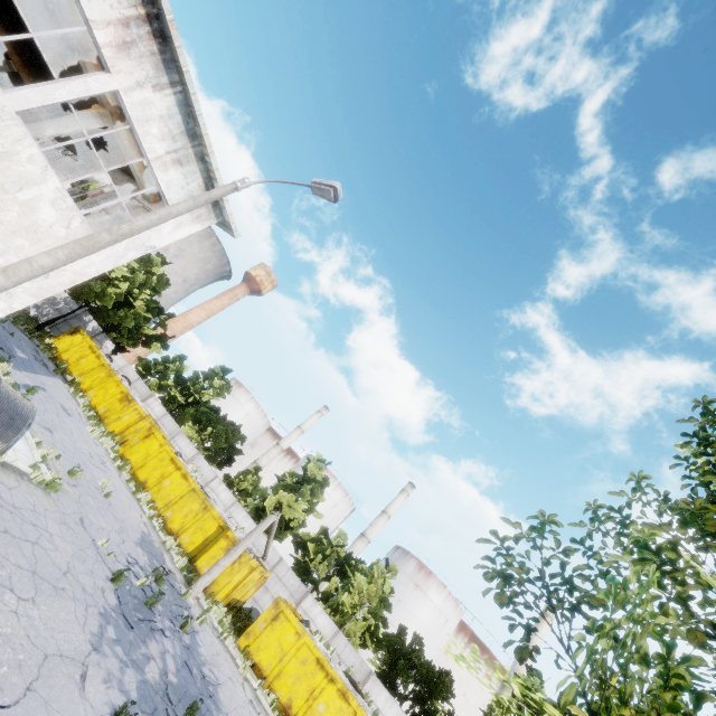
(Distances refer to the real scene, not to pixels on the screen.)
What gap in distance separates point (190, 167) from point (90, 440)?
1580 centimetres

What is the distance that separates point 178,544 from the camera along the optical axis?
19625 millimetres

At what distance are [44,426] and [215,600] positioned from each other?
11.5 m

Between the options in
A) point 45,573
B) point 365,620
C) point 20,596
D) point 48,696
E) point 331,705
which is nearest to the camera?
point 48,696

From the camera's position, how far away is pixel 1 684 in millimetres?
5219

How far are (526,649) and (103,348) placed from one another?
145 ft

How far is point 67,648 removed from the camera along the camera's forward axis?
22.7ft

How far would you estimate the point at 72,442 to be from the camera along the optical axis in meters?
16.4

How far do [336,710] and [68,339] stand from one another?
3195cm

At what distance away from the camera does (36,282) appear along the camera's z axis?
11.3m

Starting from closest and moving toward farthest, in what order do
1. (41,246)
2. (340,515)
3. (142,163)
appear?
(41,246)
(142,163)
(340,515)

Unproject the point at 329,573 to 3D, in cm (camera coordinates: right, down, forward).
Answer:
(-240, 1814, 3016)

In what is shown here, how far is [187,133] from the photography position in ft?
39.8

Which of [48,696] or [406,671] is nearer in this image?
[48,696]

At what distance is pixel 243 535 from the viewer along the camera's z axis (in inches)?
826

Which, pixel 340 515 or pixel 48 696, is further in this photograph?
pixel 340 515

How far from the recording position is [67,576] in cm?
860

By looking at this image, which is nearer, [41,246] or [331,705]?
[41,246]

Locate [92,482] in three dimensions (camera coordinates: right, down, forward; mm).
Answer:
(-11110, 5216, 14969)

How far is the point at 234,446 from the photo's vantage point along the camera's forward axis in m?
35.8

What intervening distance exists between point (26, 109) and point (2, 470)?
938 cm

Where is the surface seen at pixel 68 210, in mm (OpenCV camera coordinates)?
(-8823, -4488, 10922)

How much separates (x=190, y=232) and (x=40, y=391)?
12.0m
